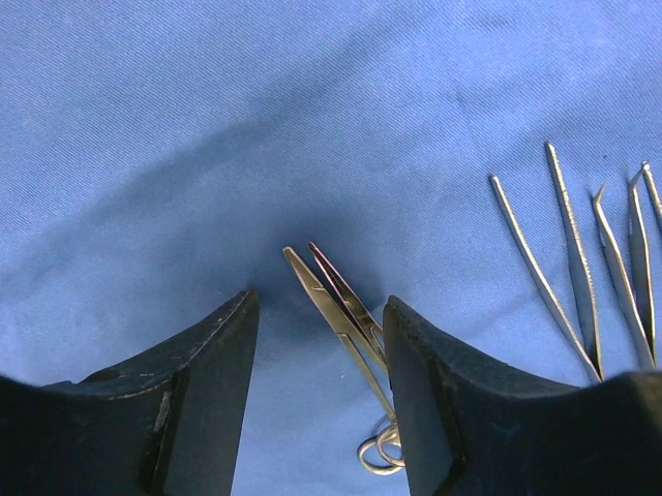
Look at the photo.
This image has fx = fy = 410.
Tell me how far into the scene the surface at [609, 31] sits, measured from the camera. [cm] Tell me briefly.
11 centimetres or so.
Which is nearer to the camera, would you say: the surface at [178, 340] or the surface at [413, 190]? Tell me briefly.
That's the surface at [178, 340].
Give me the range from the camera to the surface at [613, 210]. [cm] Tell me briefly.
Roughly 14 centimetres.
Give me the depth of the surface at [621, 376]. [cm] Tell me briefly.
Close to 3 centimetres.
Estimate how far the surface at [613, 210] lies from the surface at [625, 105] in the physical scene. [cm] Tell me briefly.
Close to 4 centimetres.
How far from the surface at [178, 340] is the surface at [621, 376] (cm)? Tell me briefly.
Straight line: 9 centimetres.
